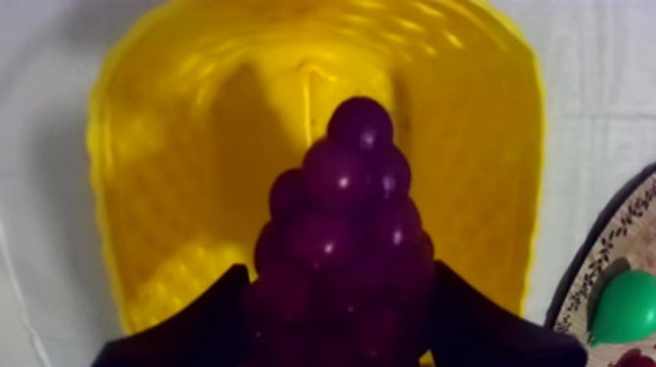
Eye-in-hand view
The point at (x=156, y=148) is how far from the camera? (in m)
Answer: 0.185 m
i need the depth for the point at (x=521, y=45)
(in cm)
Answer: 13.2 cm
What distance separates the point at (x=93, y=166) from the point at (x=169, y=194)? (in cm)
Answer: 6.4 cm
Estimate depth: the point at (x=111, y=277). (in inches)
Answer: 5.8 in
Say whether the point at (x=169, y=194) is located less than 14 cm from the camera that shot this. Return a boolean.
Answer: false
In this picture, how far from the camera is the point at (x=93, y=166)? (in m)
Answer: 0.137 m
